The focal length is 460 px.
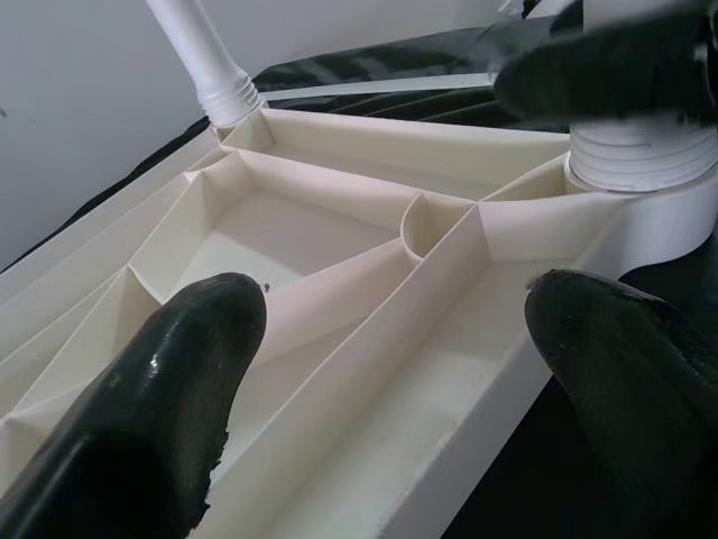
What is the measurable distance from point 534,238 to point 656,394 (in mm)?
124

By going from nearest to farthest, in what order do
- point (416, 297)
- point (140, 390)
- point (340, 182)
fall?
point (140, 390), point (416, 297), point (340, 182)

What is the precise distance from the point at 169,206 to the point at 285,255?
11.3 cm

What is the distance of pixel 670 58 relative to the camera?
0.119 metres

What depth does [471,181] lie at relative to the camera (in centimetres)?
24.7

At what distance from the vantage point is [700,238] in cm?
16.8

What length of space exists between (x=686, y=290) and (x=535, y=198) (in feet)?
0.208

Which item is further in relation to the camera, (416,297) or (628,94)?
(416,297)

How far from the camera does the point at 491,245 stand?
0.190 m

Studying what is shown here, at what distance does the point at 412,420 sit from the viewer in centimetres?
15.3

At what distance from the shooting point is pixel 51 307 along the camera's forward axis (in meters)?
0.273

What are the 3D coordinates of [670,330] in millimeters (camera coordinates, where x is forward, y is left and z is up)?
(66, -46, -9)

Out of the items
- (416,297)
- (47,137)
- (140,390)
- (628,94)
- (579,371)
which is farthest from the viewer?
(47,137)

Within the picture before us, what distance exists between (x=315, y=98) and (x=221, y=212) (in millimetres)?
172

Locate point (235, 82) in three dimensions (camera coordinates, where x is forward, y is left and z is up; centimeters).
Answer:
(36.1, 10.1, 14.7)

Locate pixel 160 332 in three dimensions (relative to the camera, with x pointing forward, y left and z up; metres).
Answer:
(0.070, 0.031, -0.010)

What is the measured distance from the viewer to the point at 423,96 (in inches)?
14.03

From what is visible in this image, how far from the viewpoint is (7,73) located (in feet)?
1.310

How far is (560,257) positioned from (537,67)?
7.1 centimetres

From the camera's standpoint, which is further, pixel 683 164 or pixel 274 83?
pixel 274 83

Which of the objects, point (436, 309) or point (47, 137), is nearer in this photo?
point (436, 309)

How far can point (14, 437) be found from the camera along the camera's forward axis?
0.184 m

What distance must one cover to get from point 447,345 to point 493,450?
0.042 metres
